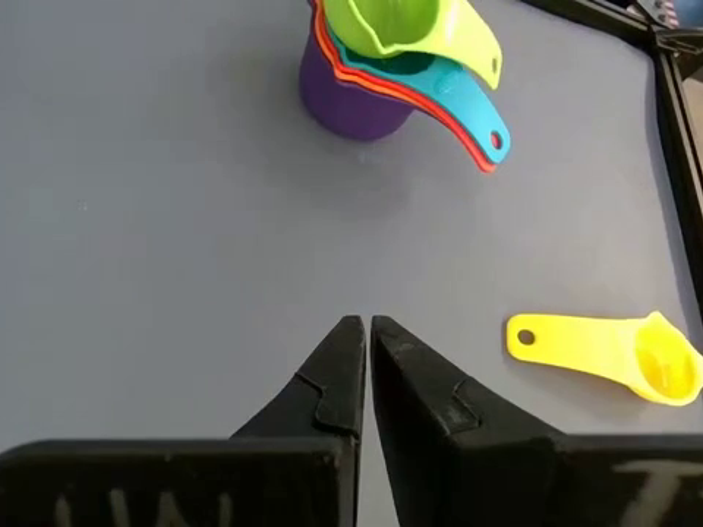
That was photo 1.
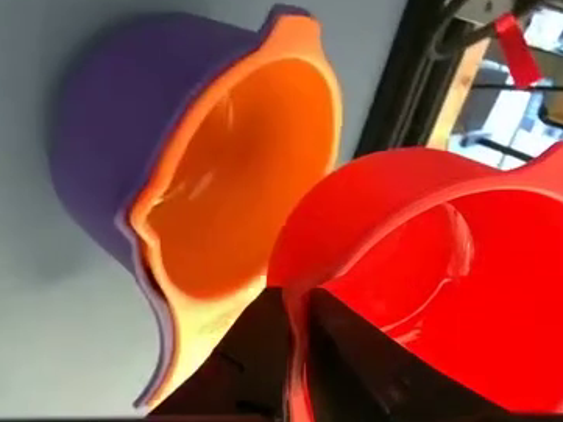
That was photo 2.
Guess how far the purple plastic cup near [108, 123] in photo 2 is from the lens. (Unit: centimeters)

13.0

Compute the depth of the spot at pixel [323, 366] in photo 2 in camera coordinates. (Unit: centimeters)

8.4

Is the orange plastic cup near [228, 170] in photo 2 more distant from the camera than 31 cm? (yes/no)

No

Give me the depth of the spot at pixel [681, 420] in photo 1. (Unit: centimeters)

31.8

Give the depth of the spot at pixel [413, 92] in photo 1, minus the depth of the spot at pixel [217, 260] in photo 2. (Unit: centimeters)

10.5

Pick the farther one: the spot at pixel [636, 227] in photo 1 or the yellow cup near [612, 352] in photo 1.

spot at pixel [636, 227] in photo 1

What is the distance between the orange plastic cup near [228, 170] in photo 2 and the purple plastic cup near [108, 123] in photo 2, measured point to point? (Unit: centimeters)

5.7

